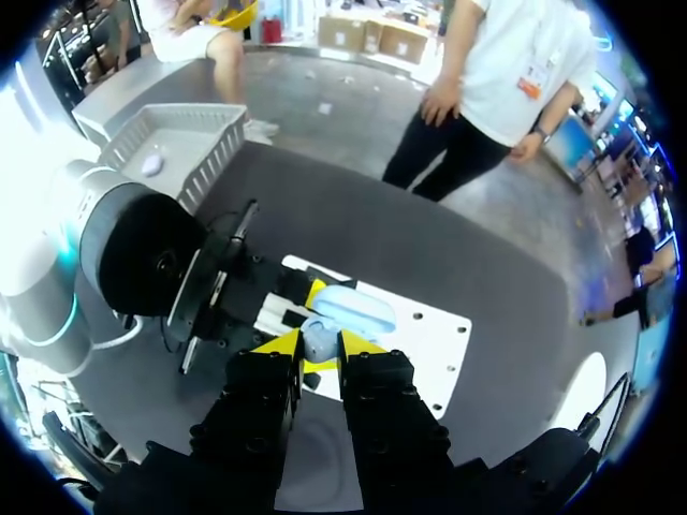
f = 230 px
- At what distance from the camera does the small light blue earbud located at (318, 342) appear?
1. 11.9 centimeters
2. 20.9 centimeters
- 1
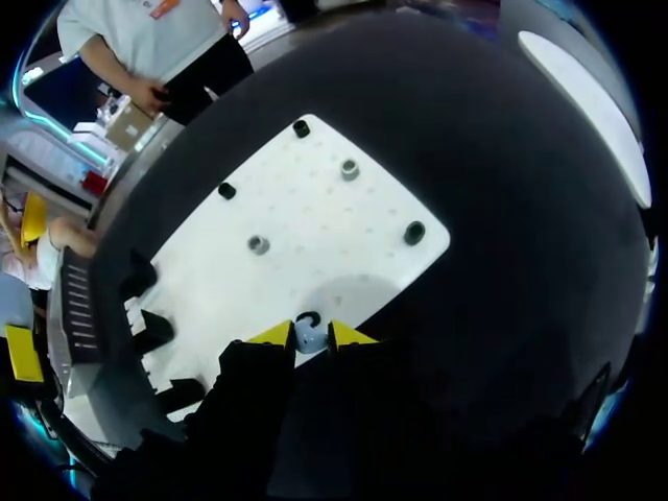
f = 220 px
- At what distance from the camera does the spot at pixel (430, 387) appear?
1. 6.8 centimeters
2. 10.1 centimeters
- 2
